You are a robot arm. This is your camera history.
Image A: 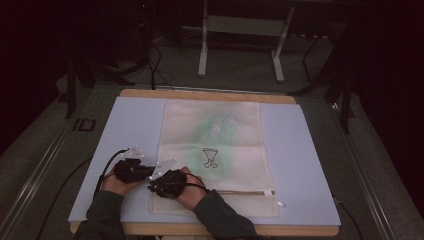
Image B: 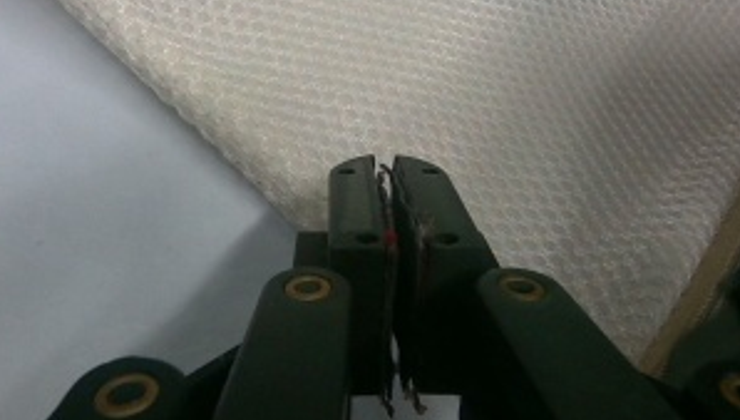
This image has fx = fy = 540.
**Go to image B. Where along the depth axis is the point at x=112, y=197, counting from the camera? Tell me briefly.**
The point at x=112, y=197 sits 107 millimeters from the camera.

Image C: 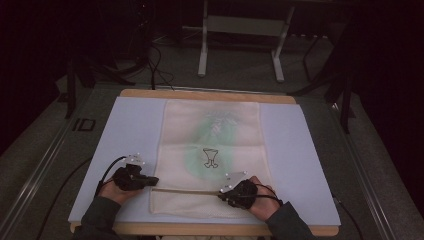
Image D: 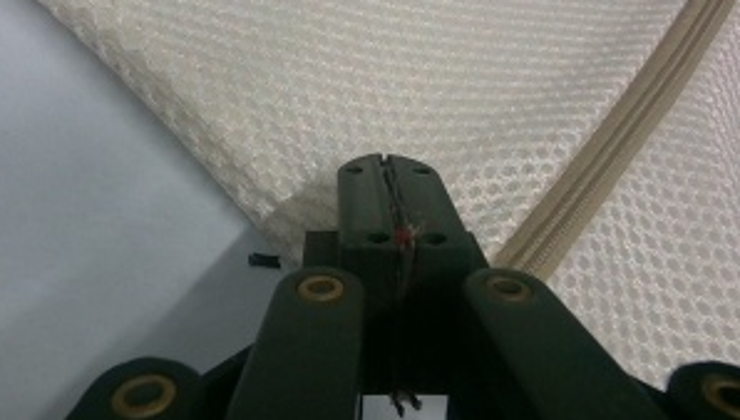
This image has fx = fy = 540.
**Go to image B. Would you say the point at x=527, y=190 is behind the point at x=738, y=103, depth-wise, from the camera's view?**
No

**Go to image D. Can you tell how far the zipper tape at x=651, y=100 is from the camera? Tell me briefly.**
The zipper tape at x=651, y=100 sits 152 millimeters from the camera.

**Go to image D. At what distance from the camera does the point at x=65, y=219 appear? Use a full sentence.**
The distance between the lens and the point at x=65, y=219 is 95 millimeters.

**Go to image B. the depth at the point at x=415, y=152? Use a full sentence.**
The photo places the point at x=415, y=152 at a depth of 128 millimeters.

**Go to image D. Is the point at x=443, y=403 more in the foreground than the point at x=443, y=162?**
Yes

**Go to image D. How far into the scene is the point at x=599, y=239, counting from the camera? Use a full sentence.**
Seen from the camera, the point at x=599, y=239 lies at a depth of 132 millimeters.

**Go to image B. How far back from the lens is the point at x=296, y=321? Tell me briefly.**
The point at x=296, y=321 is at a depth of 62 millimeters.

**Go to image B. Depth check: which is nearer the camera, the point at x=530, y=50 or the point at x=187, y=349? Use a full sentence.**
Between the point at x=530, y=50 and the point at x=187, y=349, the one more in the foreground is the point at x=187, y=349.

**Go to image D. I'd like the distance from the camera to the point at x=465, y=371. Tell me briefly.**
The scene depth at the point at x=465, y=371 is 73 millimeters.

